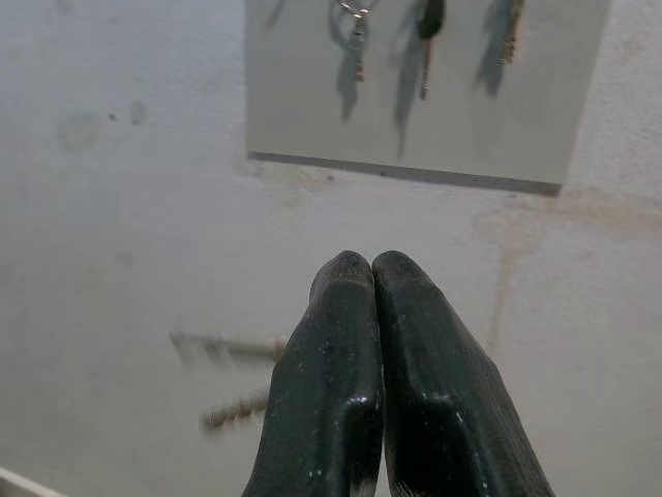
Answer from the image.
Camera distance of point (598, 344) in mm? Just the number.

376

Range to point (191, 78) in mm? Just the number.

431

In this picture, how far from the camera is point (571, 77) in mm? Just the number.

310

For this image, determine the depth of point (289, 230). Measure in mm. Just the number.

450

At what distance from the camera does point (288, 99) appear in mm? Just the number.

397

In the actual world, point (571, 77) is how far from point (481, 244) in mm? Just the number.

150

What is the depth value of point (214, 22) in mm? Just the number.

401

